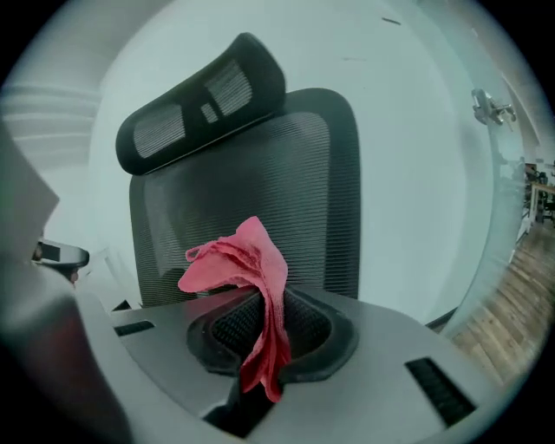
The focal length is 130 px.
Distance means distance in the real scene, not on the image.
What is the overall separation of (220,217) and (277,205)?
88 mm

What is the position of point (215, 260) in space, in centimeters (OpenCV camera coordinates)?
(-5.4, 3.6, 10.6)

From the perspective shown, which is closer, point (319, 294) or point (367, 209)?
point (319, 294)

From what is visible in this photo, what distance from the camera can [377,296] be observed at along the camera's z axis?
0.155 meters

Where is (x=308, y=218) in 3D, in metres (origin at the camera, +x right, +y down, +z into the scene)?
(0.041, -0.003, 0.172)

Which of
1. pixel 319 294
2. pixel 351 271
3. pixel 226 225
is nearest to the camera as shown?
pixel 319 294

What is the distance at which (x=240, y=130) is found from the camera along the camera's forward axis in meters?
0.173

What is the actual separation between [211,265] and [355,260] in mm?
154

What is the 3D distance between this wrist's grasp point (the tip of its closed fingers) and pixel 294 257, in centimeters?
7.6

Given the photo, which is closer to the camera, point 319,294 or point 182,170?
point 319,294

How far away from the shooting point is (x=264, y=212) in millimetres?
181

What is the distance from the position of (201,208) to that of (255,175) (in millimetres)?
105

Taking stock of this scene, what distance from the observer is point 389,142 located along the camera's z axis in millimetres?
171

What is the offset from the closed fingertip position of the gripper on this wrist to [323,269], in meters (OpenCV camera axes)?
(0.068, 0.011, 0.053)

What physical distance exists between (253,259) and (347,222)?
4.66 inches

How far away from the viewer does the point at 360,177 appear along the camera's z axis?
139 mm

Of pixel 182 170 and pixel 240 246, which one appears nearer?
pixel 240 246

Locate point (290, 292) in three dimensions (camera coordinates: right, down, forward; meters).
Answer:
(0.010, 0.051, 0.086)

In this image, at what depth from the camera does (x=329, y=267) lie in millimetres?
157

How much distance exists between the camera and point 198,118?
159mm

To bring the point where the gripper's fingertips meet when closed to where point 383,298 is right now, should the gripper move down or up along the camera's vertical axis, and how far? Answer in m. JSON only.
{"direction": "down", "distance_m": 0.070}

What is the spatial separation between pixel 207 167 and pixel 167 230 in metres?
0.144

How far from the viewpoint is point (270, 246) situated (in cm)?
9.6

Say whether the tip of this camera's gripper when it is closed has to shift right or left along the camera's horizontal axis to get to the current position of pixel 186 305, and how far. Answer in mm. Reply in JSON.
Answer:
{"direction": "left", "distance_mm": 47}

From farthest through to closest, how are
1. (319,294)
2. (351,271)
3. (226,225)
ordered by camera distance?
1. (226,225)
2. (351,271)
3. (319,294)

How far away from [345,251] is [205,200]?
0.716ft

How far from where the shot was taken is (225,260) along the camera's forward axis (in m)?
0.105
